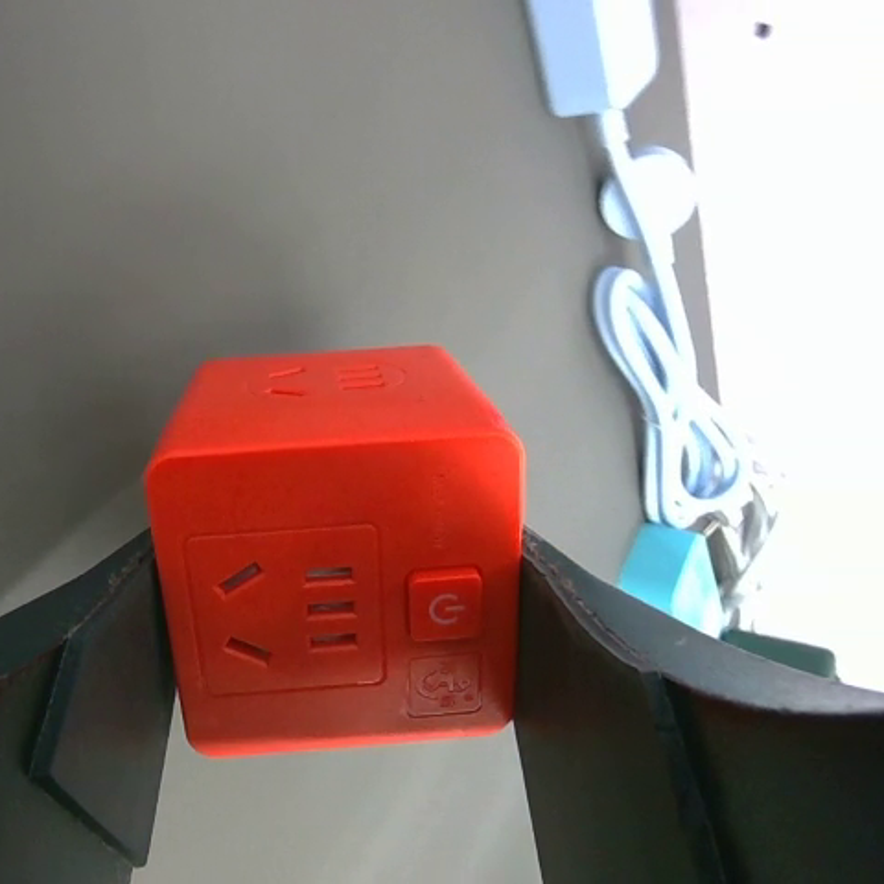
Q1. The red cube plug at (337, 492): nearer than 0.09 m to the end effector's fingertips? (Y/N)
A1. Y.

